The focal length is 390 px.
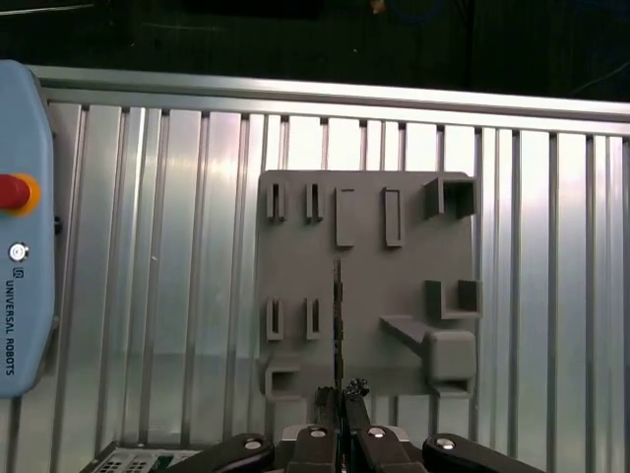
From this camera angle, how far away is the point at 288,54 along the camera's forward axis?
1201 mm

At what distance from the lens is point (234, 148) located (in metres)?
0.385

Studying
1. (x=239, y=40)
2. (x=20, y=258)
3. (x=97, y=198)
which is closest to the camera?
(x=20, y=258)

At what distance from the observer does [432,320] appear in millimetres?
377

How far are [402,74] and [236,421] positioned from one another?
1.152 meters

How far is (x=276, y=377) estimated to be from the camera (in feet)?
1.149

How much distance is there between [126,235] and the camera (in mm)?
376

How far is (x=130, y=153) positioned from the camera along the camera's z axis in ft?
1.246

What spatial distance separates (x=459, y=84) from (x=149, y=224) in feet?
3.796

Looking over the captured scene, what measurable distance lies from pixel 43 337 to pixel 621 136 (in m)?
0.594

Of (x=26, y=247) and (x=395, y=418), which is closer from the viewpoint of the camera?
(x=26, y=247)

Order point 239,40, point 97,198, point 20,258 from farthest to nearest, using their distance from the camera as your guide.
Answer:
point 239,40 > point 97,198 > point 20,258

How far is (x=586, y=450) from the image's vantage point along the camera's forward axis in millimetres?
383

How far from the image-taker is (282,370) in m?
0.330

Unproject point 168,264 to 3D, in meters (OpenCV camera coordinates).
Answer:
(-0.140, 0.022, 0.376)

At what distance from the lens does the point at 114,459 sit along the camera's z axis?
0.331 m

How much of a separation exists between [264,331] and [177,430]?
124 mm

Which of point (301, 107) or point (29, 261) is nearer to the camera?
point (29, 261)

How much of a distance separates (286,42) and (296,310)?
3.535 ft

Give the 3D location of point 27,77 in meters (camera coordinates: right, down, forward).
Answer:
(-0.254, -0.146, 0.342)

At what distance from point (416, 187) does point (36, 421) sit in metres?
0.424

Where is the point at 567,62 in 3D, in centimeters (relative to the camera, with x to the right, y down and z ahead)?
(83.1, -58.7, 126.3)
